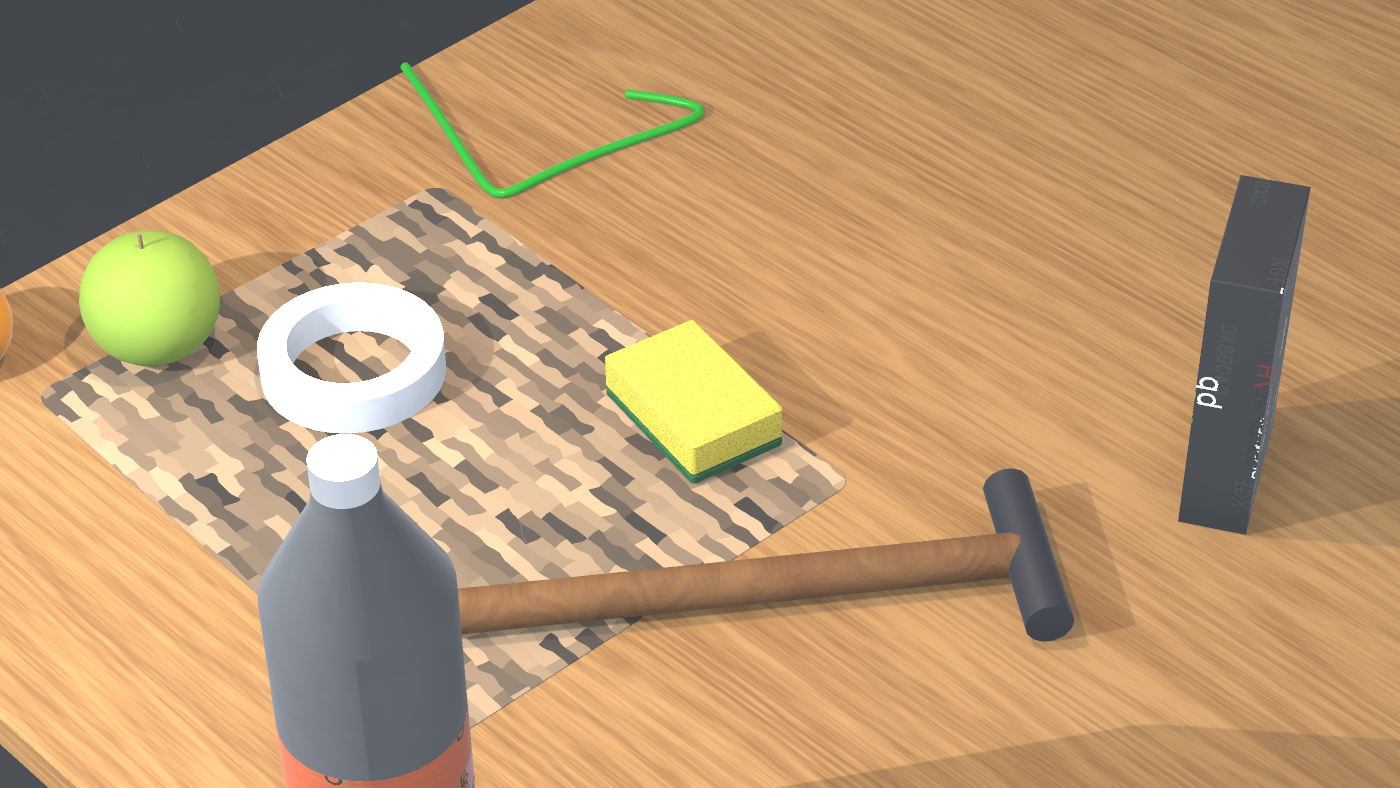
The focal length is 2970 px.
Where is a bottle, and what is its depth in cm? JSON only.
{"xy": [364, 638], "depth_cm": 127.6}
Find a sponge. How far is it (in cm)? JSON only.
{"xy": [693, 401], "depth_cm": 170.9}
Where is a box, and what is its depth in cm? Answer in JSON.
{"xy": [1242, 353], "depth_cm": 158.4}
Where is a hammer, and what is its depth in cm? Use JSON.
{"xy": [804, 576], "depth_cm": 161.3}
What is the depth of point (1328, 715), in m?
1.563
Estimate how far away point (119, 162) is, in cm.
305.3
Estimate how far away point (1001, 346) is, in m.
1.791
